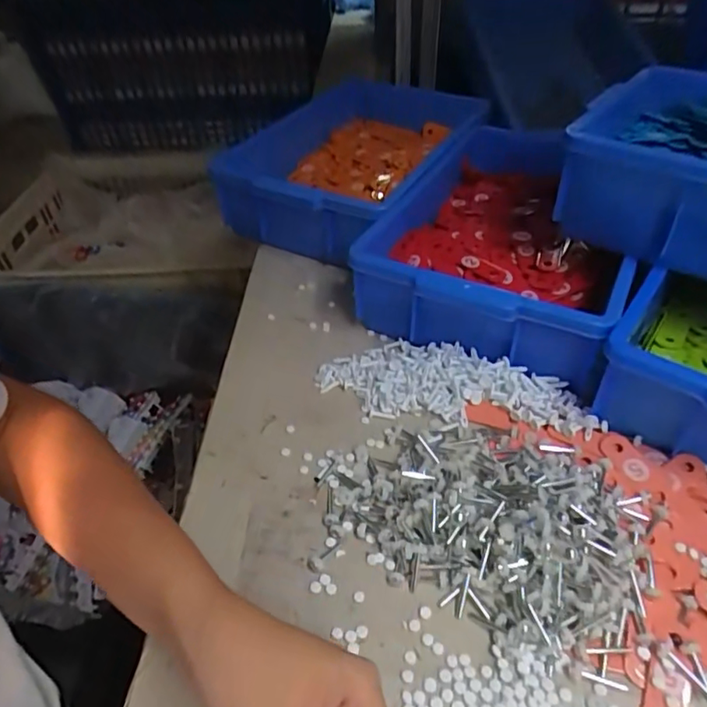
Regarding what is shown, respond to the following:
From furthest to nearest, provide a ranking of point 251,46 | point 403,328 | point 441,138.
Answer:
point 251,46, point 441,138, point 403,328

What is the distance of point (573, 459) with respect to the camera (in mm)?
435

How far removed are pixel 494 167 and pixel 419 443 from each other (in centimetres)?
41.5

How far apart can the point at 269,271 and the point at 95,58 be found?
111.8 cm

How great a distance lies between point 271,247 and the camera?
0.673 m

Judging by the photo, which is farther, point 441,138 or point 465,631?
point 441,138

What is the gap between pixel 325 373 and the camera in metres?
0.516

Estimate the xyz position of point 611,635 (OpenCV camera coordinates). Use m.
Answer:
(0.163, 0.178, 0.344)

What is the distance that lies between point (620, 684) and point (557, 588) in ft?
0.196

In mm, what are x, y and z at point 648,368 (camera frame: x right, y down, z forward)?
(213, 11, 394)

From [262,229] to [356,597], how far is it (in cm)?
44.2

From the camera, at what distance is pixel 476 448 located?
1.499 ft

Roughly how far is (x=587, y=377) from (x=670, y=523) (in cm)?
13.3

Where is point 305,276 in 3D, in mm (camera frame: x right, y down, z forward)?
(-56, -91, 642)

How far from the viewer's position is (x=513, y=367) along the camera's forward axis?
1.615 ft

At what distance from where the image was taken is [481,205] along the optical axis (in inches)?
25.66

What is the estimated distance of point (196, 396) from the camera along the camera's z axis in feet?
3.820

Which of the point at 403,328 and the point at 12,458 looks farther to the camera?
the point at 403,328

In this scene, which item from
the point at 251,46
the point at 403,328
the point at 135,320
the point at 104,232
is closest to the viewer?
the point at 403,328

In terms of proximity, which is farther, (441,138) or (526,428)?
(441,138)

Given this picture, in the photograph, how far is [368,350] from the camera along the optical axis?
0.544 meters

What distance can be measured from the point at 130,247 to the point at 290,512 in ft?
3.559

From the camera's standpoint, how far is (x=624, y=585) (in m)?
0.359
